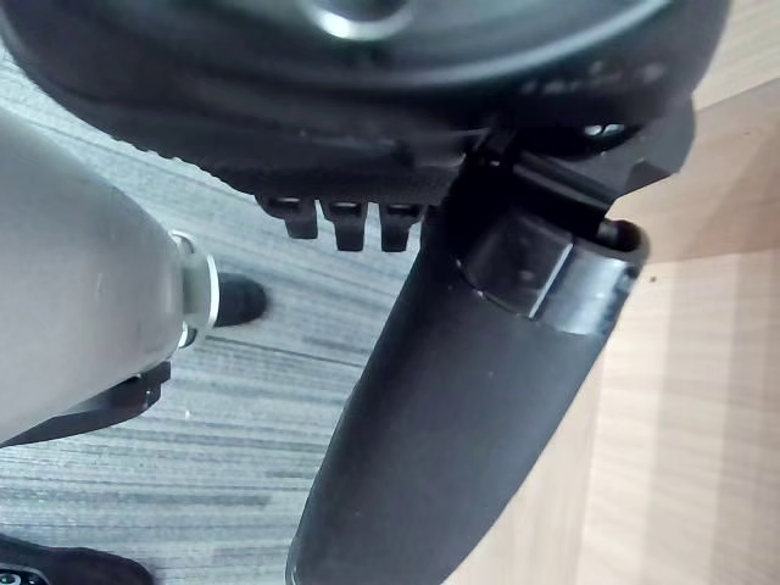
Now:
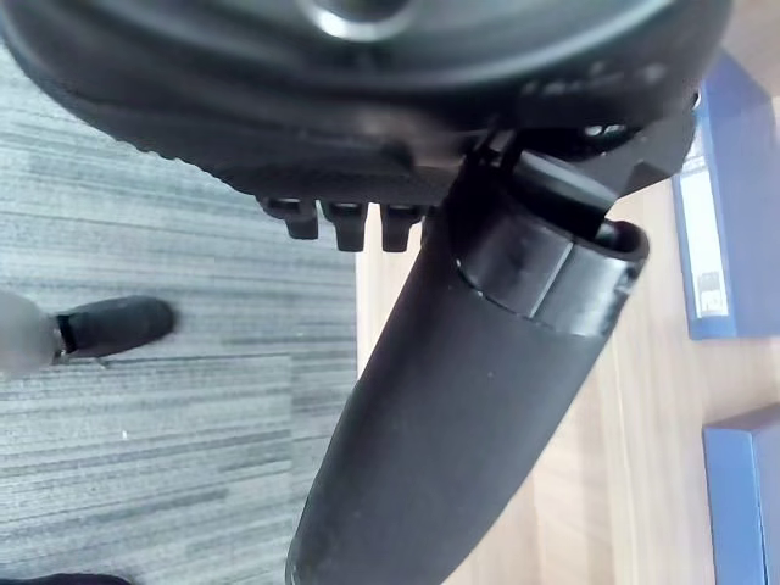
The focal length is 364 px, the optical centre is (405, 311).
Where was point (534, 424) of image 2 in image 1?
on the gripper
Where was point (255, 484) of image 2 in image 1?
[297, 498]
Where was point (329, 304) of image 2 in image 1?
hidden
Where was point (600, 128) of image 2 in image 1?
on the gripper
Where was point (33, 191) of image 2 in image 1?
hidden
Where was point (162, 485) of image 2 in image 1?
[209, 477]
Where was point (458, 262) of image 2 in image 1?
on the gripper
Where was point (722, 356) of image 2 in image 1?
out of view
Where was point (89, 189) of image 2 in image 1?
hidden
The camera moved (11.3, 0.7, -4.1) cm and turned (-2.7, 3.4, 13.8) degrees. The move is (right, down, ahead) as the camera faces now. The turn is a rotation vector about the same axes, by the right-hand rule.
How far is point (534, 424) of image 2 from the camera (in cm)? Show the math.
In image 1: it moves with the camera, so can't triangulate
Depth ≈ 6.1 cm
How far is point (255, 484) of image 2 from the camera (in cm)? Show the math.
In image 1: (297, 498)
Lens distortion: small
Corrected for the turn = (297, 498) rotated by (2.7, -3.4, -13.8) degrees = (322, 502)
Parallax in x = 322 - 255 = 67 px
Pixels from centre = 322 - 405 = -83 px
Depth = (focal length * move right - pixels from centre * move ahead) / parallax = (364 * 11.3 - (-83) * (-4.1)) / 67 = (4113.2 - 340.3) / 67 = 3772.9 / 67 = 56.3 cm
